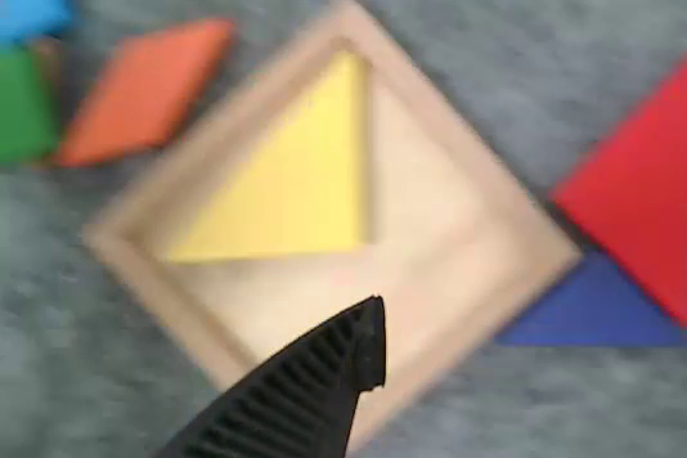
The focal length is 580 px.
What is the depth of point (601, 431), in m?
0.219
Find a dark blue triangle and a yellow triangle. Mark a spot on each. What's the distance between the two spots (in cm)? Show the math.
Dark blue triangle: at (592, 308), depth: about 20.8 cm
Yellow triangle: at (297, 179), depth: about 21.8 cm
Difference in the image plane: about 11.6 cm
Depth difference = 21.8 - 20.8 = 1.0 cm
Straight-line distance = sqrt(difference in the image plane^2 + depth difference^2) = sqrt(11.6^2 + 1.0^2) = 11.6 cm
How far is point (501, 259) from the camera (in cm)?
21.7
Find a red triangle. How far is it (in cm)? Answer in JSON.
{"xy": [643, 191], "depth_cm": 20.7}
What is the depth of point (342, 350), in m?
0.110
